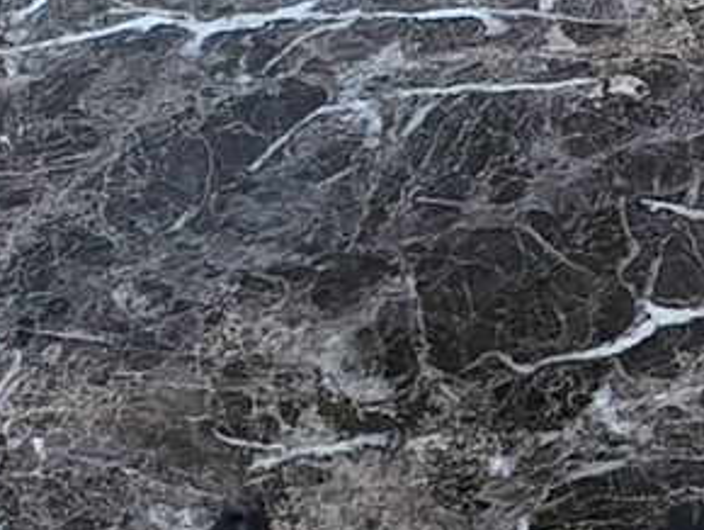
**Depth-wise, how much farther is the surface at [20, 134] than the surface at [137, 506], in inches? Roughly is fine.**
about 3 in

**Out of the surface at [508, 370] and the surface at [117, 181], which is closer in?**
the surface at [508, 370]

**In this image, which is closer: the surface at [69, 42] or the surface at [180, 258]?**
the surface at [180, 258]

